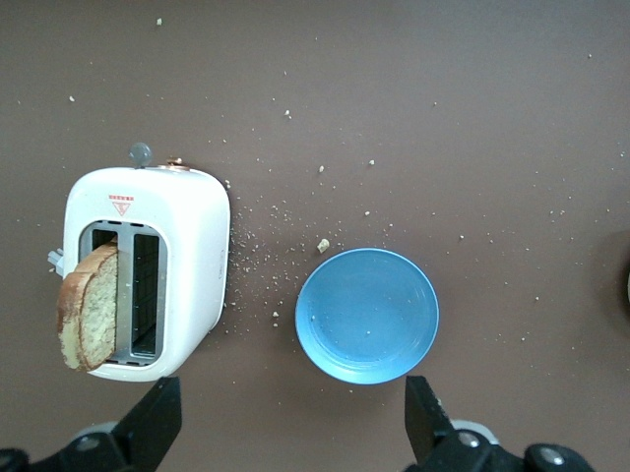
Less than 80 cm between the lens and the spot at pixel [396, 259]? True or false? True
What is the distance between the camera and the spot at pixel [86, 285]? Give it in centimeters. 31.9 cm
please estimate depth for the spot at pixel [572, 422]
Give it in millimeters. 574 mm
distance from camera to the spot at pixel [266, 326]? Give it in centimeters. 55.3 cm
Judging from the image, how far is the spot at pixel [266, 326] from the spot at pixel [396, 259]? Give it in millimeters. 210 mm
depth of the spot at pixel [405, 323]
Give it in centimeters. 54.3 cm
